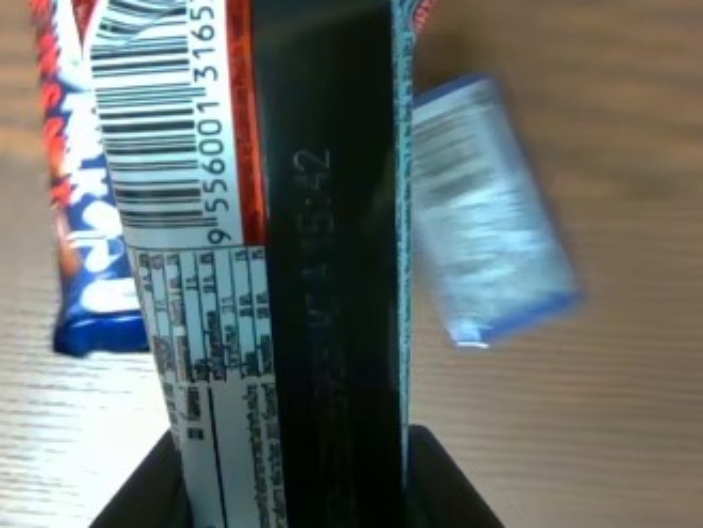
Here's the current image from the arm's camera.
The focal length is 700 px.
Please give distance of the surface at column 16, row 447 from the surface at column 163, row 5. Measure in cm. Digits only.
22.0
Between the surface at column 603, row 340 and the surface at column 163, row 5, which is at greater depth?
surface at column 603, row 340
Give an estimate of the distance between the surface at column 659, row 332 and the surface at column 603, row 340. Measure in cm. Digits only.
1.9
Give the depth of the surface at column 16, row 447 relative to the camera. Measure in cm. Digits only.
23.6
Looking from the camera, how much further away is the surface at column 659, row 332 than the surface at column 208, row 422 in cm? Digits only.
17.2
